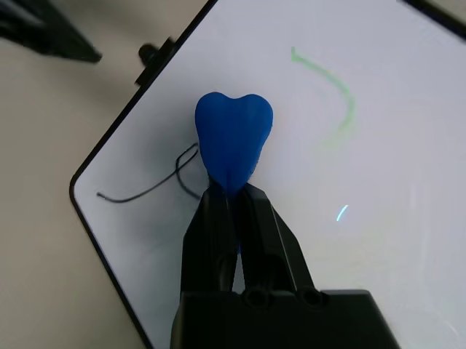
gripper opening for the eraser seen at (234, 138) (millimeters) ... 27
